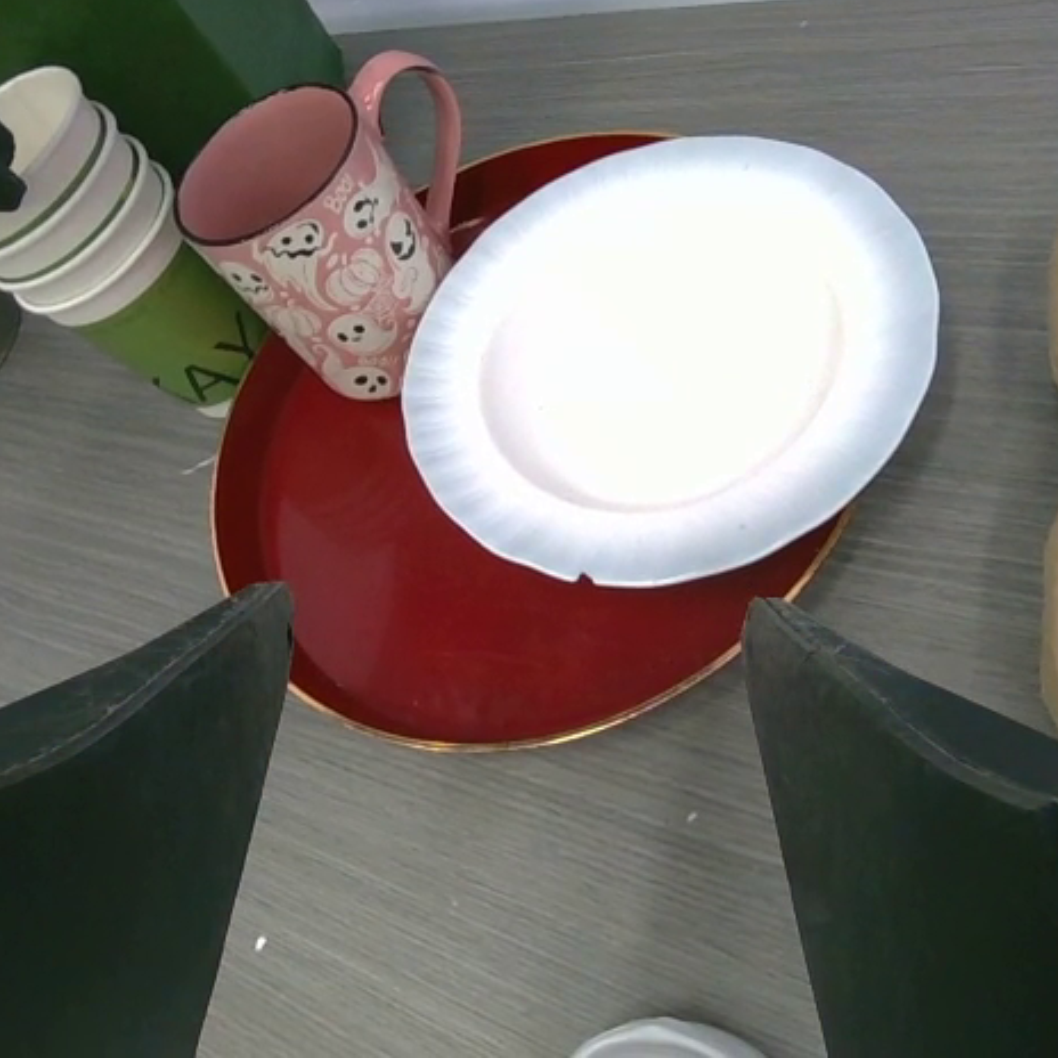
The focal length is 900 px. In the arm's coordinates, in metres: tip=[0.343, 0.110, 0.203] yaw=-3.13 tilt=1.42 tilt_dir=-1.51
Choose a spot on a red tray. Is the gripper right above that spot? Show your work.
Red tray: pixel (438, 646)
Going straight down, the gripper lands at: (715, 829)
Gap right in the image ≈ -0.103 m
Gap up in the image ≈ 0.077 m
Image right, in the arm's axes = (cos(yaw), sin(yaw)) = (cos(-3.13), sin(-3.13)) = (-1.000, -0.012)
Image up, in the arm's axes = (-sin(yaw), cos(yaw)) = (0.012, -1.000)
Move = gap right × image right + gap up × image up = -0.103 × (-1.000, -0.012) + 0.077 × (0.012, -1.000) = (0.104, -0.076) m
Target = tip + move = (0.343, 0.110) + (0.104, -0.076) = (0.447, 0.034) m
Distance to move = √(0.104² + (-0.076)²) = 0.129 m
Lined up (within 0.02 m)? 0.129 ≥ 0.02, so no
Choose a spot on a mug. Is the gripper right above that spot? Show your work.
Mug: pixel (347, 258)
Going straight down, the gripper lands at: (715, 829)
Gap right in the image ≈ -0.107 m
Gap up in the image ≈ 0.206 m
Image right, in the arm's axes = (cos(yaw), sin(yaw)) = (cos(-3.13), sin(-3.13)) = (-1.000, -0.012)
Image up, in the arm's axes = (-sin(yaw), cos(yaw)) = (0.012, -1.000)
Move = gap right × image right + gap up × image up = -0.107 × (-1.000, -0.012) + 0.206 × (0.012, -1.000) = (0.109, -0.205) m
Target = tip + move = (0.343, 0.110) + (0.109, -0.205) = (0.452, -0.095) m
Distance to move = √(0.109² + (-0.205)²) = 0.232 m
Lined up (within 0.02 m)? 0.232 ≥ 0.02, so no
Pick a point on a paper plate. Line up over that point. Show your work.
Paper plate: pixel (666, 368)
Going straight down, the gripper lands at: (715, 829)
Gap right in the image ≈ 0.004 m
Gap up in the image ≈ 0.176 m
Image right, in the arm's axes = (cos(yaw), sin(yaw)) = (cos(-3.13), sin(-3.13)) = (-1.000, -0.012)
Image up, in the arm's axes = (-sin(yaw), cos(yaw)) = (0.012, -1.000)
Move = gap right × image right + gap up × image up = 0.004 × (-1.000, -0.012) + 0.176 × (0.012, -1.000) = (-0.002, -0.176) m
Target = tip + move = (0.343, 0.110) + (-0.002, -0.176) = (0.341, -0.066) m
Distance to move = √((-0.002)² + (-0.176)²) = 0.176 m
Lined up to begin with (within 0.02 m)? 0.176 ≥ 0.02, so no
